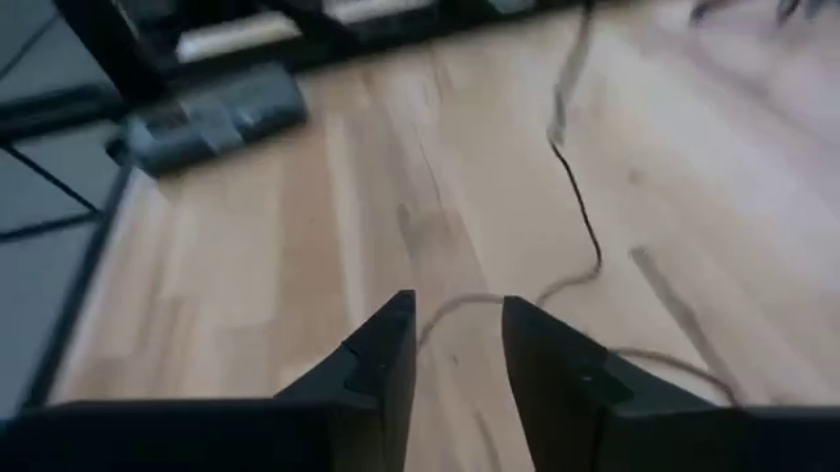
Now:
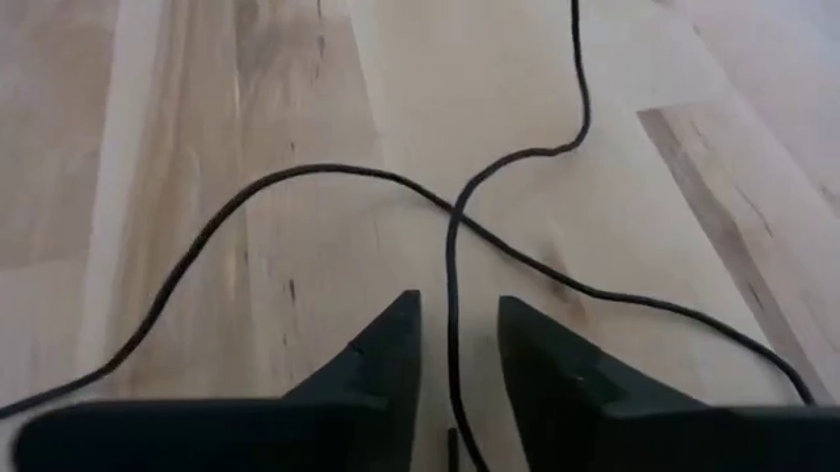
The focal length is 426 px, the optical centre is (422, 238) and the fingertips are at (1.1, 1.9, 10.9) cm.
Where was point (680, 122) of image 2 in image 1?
[654, 254]
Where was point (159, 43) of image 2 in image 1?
[363, 240]
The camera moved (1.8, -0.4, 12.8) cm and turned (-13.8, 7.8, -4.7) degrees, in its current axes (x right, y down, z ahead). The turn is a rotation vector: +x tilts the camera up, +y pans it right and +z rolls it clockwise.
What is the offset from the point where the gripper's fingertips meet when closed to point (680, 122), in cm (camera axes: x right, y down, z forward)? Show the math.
Match in image 1: (654, 254)
Lens distortion: small
Without the rotation = (654, 254) rotated by (13.8, -7.8, 4.7) degrees = (588, 168)
Disparity in x = 588 - 680 = -92 px
Pixels from centre = 588 - 422 = 166 px
Depth = (focal length * move right - pixels from centre * move ahead) / disparity = (426 * 1.8 - 166 * 12.8) / (-92) = (766.8 - 2124.8) / (-92) = -1358 / (-92) = 14.8 cm
Right of the camera = (x - centre x) * depth / focal length = (680 - 422) * 14.8 / 426 = 9.0 cm
Down from the camera = (y - centre y) * depth / focal length = (122 - 238) * 14.8 / 426 = -4.0 cm
Offset = (right, down, depth) - fingertips = (9.0, -4.0, 14.8) - (1.1, 1.9, 10.9) = (7.9, -5.9, 3.9) cm
Between the fingers? no
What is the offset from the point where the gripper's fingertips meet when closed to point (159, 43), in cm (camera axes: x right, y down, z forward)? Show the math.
Match in image 1: (363, 240)
Lens distortion: small
Without the rotation = (363, 240) rotated by (13.8, -7.8, 4.7) degrees = (304, 126)
Disparity in x = 304 - 159 = 145 px
Pixels from centre = 304 - 422 = -118 px
Depth = (focal length * move right - pixels from centre * move ahead) / disparity = (426 * 1.8 - (-118) * 12.8) / 145 = (766.8 - (-1510.4)) / 145 = 2277.2 / 145 = 15.7 cm
Right of the camera: about -9.8 cm
Down from the camera: about -7.3 cm
Offset = (right, down, depth) - fingertips = (-9.8, -7.3, 15.7) - (1.1, 1.9, 10.9) = (-10.9, -9.2, 4.8) cm
Between the fingers? no
